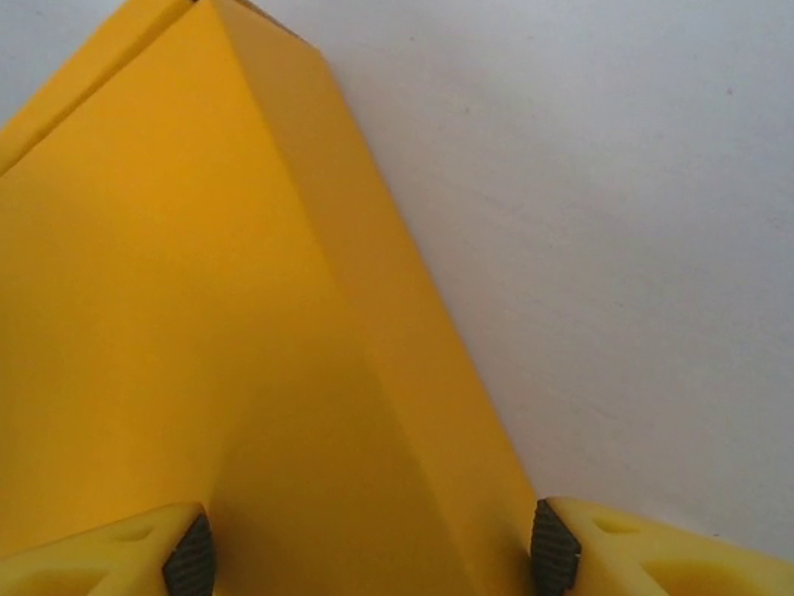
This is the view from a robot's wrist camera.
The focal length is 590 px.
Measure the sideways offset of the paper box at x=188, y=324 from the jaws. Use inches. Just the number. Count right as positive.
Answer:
-1.1
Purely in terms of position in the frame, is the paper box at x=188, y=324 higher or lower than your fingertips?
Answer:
higher
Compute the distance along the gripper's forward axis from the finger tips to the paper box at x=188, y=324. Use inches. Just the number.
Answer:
0.4
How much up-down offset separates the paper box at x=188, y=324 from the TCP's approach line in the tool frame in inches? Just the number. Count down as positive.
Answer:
-1.2
